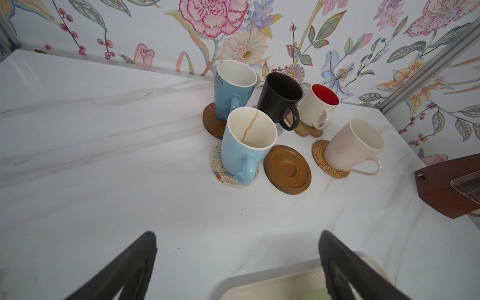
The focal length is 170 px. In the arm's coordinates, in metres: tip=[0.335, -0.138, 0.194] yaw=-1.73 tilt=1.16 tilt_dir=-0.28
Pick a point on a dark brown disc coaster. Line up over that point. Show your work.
Dark brown disc coaster: pixel (285, 166)
Going straight down, the gripper lands at: (202, 270)
Offset right in the picture: about 0.158 m
Offset up in the picture: about 0.179 m
Picture right, in the arm's axes = (cos(yaw), sin(yaw)) = (cos(-1.73), sin(-1.73)) = (-0.159, -0.987)
Picture up, in the arm's axes = (-sin(yaw), cos(yaw)) = (0.987, -0.159)
Move = offset right * picture right + offset up * picture up = 0.158 * (-0.159, -0.987) + 0.179 * (0.987, -0.159) = (0.152, -0.184) m
Target = tip + move = (0.335, -0.138) + (0.152, -0.184) = (0.487, -0.322) m
Distance to move = sqrt(0.152^2 + (-0.184)^2) = 0.239 m
Already lined up (within 0.02 m)? 0.239 >= 0.02, so no
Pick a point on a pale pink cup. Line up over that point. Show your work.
Pale pink cup: pixel (355, 144)
Going straight down, the gripper lands at: (202, 270)
Offset right in the picture: about 0.267 m
Offset up in the picture: about 0.191 m
Picture right, in the arm's axes = (cos(yaw), sin(yaw)) = (cos(-1.73), sin(-1.73)) = (-0.159, -0.987)
Picture up, in the arm's axes = (-sin(yaw), cos(yaw)) = (0.987, -0.159)
Move = offset right * picture right + offset up * picture up = 0.267 * (-0.159, -0.987) + 0.191 * (0.987, -0.159) = (0.146, -0.294) m
Target = tip + move = (0.335, -0.138) + (0.146, -0.294) = (0.481, -0.432) m
Distance to move = sqrt(0.146^2 + (-0.294)^2) = 0.328 m
Already lined up (within 0.02 m)? 0.328 >= 0.02, so no
